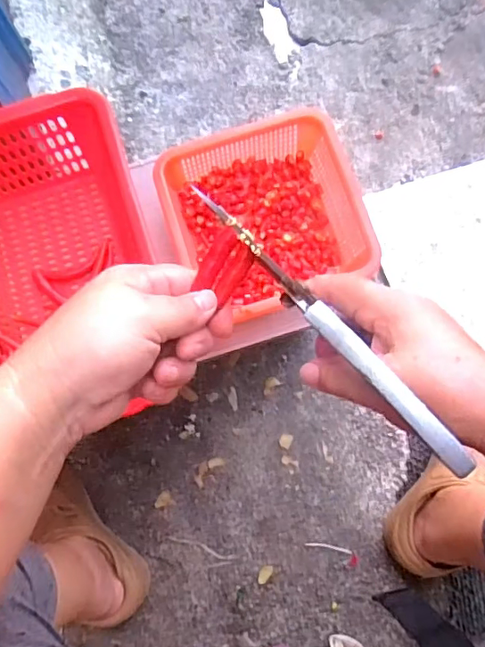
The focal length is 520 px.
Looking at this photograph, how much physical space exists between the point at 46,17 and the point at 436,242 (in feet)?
2.192

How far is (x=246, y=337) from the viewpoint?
519 mm

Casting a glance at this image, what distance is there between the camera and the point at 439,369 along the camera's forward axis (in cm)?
24.2

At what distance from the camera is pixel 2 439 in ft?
0.739

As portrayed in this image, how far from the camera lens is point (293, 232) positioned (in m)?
0.524

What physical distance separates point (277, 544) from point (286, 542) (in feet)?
0.039

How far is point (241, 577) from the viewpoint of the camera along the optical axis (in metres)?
0.670

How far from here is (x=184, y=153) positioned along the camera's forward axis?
487mm

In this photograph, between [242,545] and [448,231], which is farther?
[448,231]

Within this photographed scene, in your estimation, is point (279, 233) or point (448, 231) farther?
point (448, 231)

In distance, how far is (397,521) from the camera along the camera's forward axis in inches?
25.50

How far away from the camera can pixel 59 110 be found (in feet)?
1.571

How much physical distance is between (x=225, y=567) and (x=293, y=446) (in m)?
0.178

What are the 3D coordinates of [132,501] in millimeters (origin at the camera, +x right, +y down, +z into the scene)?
(-147, 238, 694)

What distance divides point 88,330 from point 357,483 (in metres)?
0.549

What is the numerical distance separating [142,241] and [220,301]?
0.178 metres

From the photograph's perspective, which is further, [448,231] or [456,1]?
[456,1]

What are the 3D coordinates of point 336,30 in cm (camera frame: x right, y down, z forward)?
(15.3, -47.8, 84.8)

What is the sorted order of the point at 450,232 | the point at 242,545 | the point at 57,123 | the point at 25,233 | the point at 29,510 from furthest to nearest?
1. the point at 450,232
2. the point at 242,545
3. the point at 25,233
4. the point at 57,123
5. the point at 29,510

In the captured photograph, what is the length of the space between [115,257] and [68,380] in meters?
0.308

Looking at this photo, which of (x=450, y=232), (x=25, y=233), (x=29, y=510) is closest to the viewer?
(x=29, y=510)

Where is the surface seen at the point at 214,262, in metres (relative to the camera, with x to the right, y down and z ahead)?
(-0.016, -0.034, 0.293)

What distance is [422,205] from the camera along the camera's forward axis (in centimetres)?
77.3
